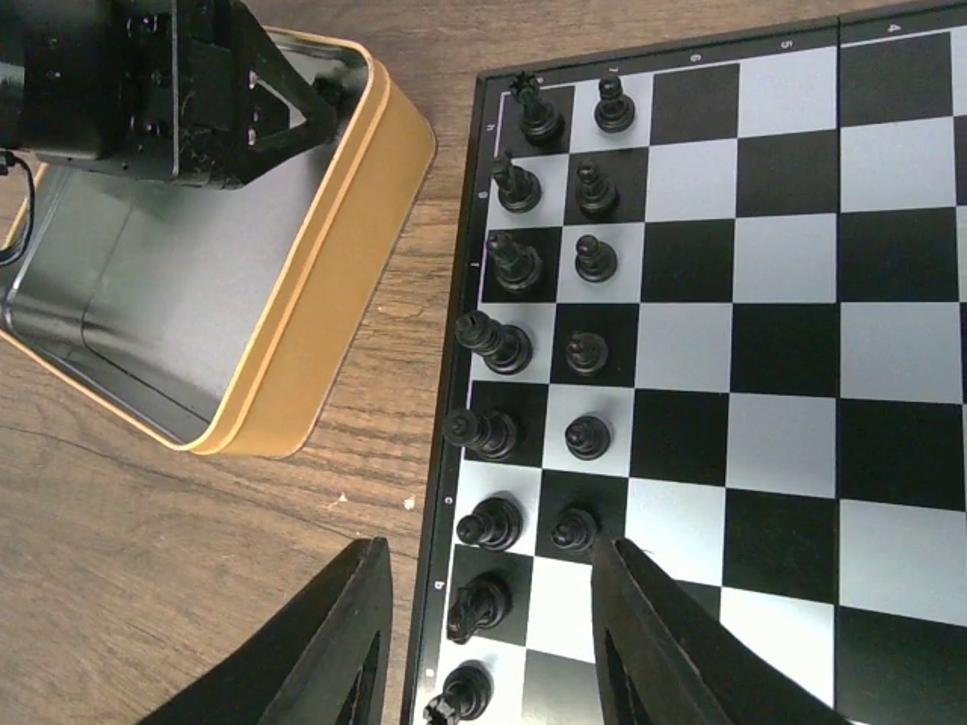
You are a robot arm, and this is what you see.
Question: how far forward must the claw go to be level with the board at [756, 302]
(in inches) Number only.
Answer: 4.7

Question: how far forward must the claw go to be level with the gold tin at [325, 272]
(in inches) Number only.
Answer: 6.5

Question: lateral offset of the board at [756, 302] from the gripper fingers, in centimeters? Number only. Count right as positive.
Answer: 9.1

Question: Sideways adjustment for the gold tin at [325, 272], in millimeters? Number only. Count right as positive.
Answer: -68

